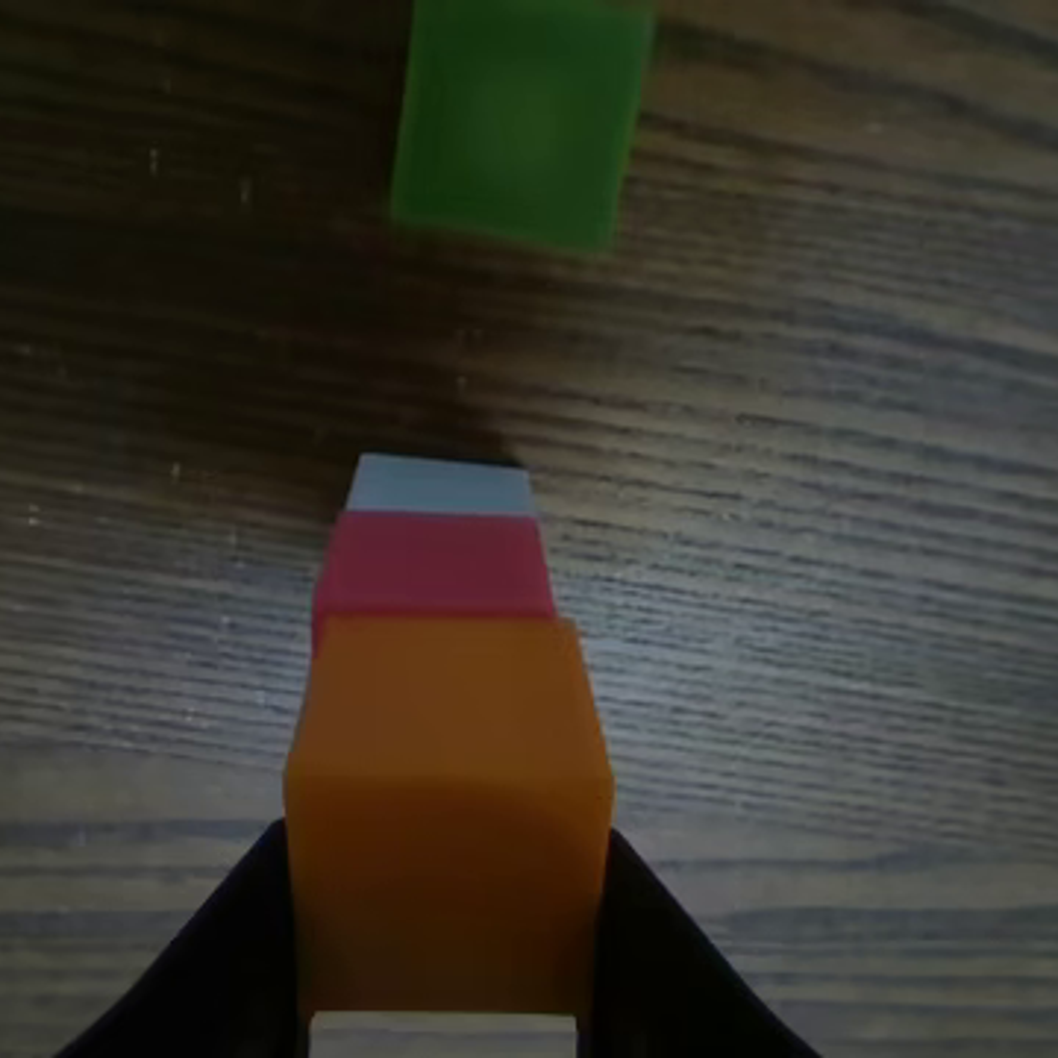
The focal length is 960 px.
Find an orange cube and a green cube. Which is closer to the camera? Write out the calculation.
Orange cube: pixel (448, 789), depth ≈ 8.0 cm
Green cube: pixel (527, 69), depth ≈ 10.1 cm
Compare the depths: 8.0 < 10.1
Answer: orange cube
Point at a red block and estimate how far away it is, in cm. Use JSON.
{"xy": [415, 562], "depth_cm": 11.1}
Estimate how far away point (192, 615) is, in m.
0.16
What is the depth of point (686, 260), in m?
0.14
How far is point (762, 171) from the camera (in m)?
0.13
